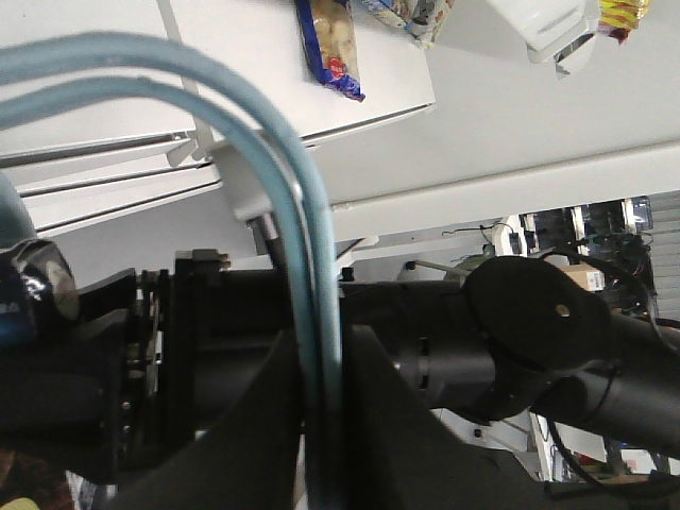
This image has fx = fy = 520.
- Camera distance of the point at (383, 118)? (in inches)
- Close to 35.1 in.
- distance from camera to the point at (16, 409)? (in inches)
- Somewhere near 6.9 in.
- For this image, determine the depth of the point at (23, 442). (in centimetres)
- Approximately 17.8 cm.
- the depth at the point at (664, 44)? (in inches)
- I'd say 44.3 in.
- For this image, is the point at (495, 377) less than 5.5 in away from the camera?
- No.
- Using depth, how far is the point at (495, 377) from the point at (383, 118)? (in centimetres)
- It's about 71.2 cm.
